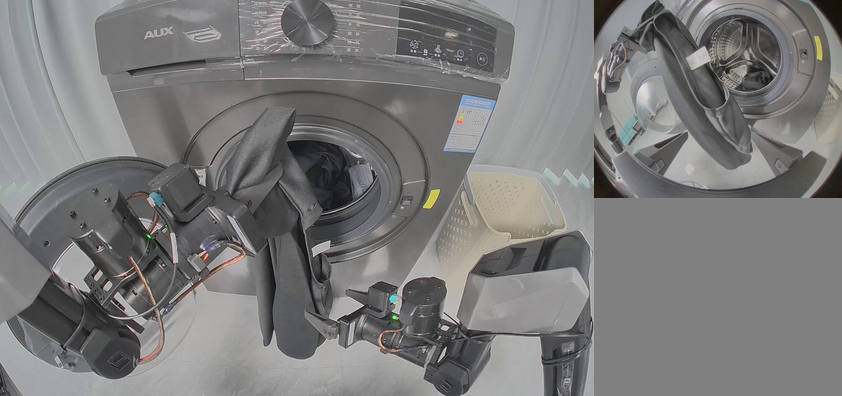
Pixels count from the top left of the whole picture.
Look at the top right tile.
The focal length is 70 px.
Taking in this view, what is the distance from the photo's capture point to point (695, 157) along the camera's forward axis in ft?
1.39

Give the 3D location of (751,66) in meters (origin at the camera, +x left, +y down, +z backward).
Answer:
(-0.228, -0.218, -0.403)

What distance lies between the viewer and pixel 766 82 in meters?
0.33

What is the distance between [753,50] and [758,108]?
342 millimetres

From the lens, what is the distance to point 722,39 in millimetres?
378

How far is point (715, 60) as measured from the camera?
487 millimetres

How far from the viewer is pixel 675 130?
351 mm

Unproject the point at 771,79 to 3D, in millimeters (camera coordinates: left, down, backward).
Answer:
(-331, -121, -341)

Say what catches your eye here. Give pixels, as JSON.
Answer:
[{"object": "white care label", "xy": [698, 58]}]

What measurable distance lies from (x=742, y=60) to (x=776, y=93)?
0.34 metres

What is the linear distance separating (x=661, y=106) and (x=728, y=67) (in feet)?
1.75

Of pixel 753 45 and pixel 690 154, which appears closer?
pixel 753 45

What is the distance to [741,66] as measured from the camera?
0.45 metres

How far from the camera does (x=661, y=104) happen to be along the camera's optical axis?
287 mm

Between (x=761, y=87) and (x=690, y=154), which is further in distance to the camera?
(x=690, y=154)

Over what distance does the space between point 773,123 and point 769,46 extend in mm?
419

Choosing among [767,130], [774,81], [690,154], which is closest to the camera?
[774,81]

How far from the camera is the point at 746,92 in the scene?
1.016 ft
